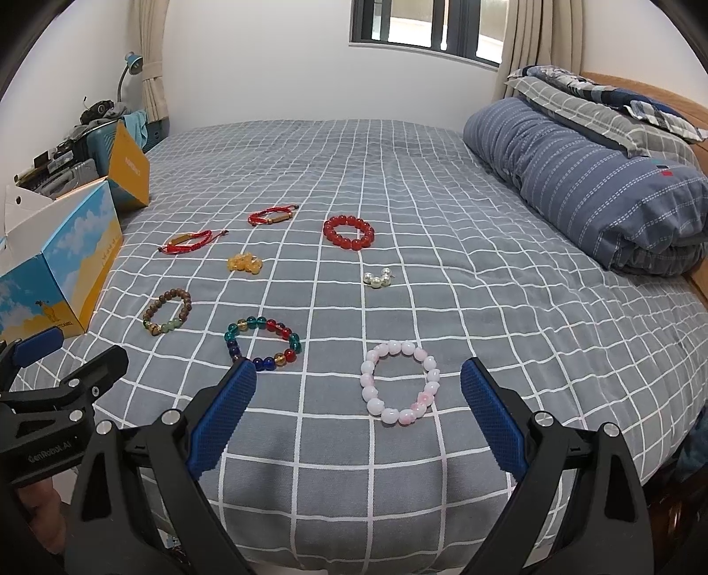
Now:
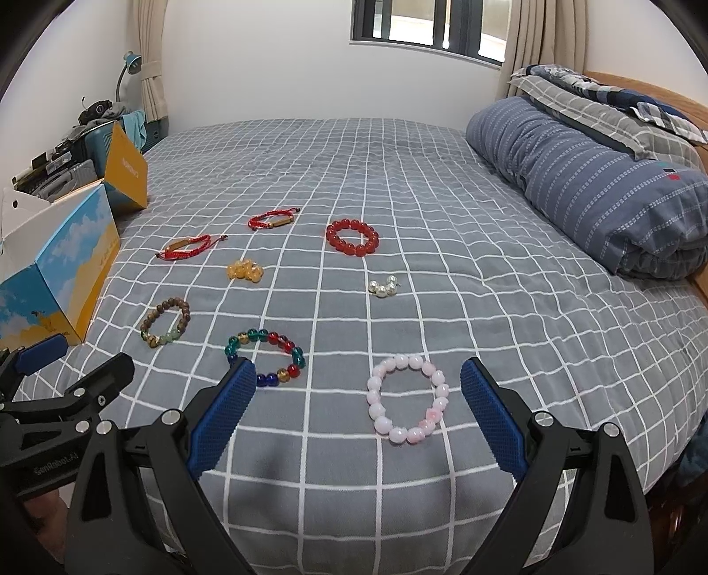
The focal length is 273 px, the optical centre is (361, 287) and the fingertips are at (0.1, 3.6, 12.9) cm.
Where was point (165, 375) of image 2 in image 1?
[166, 360]
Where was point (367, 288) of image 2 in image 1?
[362, 279]
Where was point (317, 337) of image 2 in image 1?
[313, 324]
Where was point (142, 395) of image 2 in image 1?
[143, 379]
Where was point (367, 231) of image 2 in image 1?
[364, 226]
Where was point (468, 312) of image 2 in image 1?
[460, 303]
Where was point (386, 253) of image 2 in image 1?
[381, 247]
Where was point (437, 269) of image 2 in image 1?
[430, 262]
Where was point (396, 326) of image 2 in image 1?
[390, 314]
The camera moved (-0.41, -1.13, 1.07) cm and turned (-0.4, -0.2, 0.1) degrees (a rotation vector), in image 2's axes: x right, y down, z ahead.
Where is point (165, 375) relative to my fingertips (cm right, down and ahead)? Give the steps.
Same point in image 1: (166, 360)
Lens distortion: too large to triangulate
Depth by eye ≈ 17.9 cm
Right of the camera ≈ -16.6 cm
Down from the camera ≈ 7.4 cm
Offset = (right, down, depth) - fingertips = (-16.6, 7.4, 17.9) - (0.1, 3.6, 12.9) = (-16.7, 3.8, 5.0) cm
If I closed now, would that point be between the fingertips? no
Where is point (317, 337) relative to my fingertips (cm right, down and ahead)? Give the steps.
Same point in image 1: (313, 324)
Lens distortion: small
Without the rotation = (313, 324) rotated by (0.4, 0.2, -0.1) degrees = (314, 322)
Parallax in y = 322 - 337 = -15 px
Pixels from centre = 322 - 287 = 35 px
Depth = (focal length × move down - pixels from centre × move ahead) / parallax = (273 × (-1.13) - 35 × 1.07) / (-15) = (-308.49 - 37.45) / (-15) = -345.94 / (-15) = 23.1 cm
Right of the camera = (x - centre x) × depth / focal length = (317 - 361) × 23.1 / 273 = -3.7 cm
Down from the camera = (y - centre y) × depth / focal length = (337 - 287) × 23.1 / 273 = 4.2 cm
Offset = (right, down, depth) - fingertips = (-3.7, 4.2, 23.1) - (0.1, 3.6, 12.9) = (-3.8, 0.6, 10.2) cm
If I closed now, would that point be between the fingertips? no
